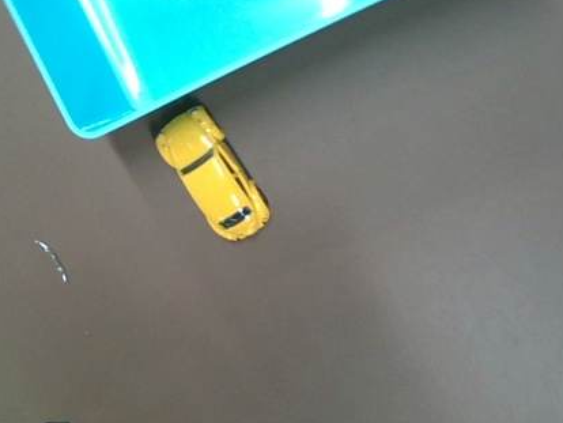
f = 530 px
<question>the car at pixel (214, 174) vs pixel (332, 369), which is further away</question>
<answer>pixel (332, 369)</answer>
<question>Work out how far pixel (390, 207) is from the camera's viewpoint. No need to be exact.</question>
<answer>0.42 metres</answer>
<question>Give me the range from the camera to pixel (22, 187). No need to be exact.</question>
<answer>0.43 metres</answer>
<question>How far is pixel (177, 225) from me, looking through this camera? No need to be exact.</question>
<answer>0.43 metres</answer>
